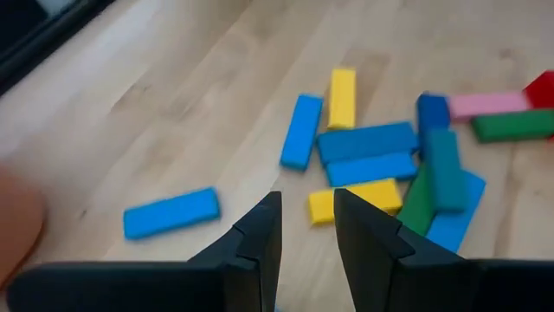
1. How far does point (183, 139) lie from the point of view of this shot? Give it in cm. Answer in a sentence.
In this image, the depth of point (183, 139) is roughly 27.0 centimeters.
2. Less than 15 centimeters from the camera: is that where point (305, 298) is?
No
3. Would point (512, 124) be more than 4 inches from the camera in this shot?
Yes
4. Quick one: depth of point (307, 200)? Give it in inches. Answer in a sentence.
In this image, the depth of point (307, 200) is roughly 9.2 inches.
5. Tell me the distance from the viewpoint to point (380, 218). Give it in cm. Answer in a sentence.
Looking through the camera, point (380, 218) is about 7.9 centimeters away.
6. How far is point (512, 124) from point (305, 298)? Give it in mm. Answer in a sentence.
Measured point to point, point (512, 124) and point (305, 298) are 248 millimeters apart.
